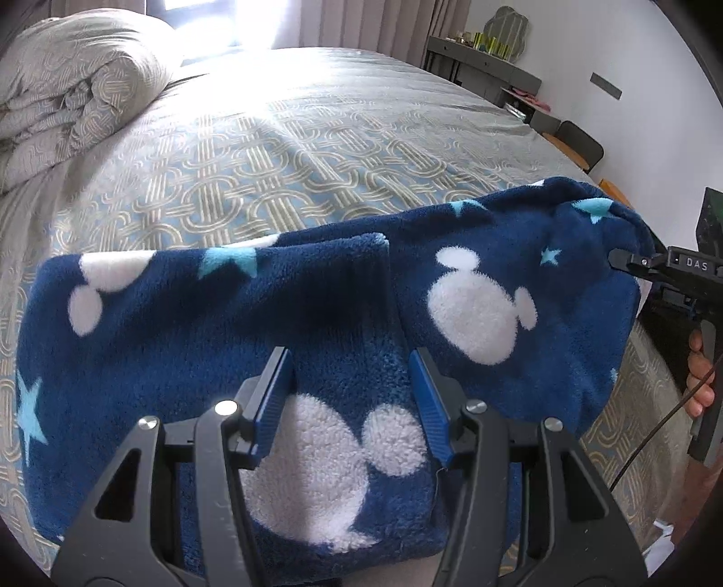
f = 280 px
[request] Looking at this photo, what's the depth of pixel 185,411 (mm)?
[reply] About 100 millimeters.
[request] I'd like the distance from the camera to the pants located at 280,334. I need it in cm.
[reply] About 13.0 centimeters.
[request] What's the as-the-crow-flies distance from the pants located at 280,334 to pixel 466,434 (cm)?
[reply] About 9.3 centimeters.
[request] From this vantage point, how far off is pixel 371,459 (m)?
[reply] About 0.098 meters.
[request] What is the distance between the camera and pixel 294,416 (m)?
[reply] About 0.106 meters.
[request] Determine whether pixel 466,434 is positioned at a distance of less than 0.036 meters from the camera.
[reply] Nope.
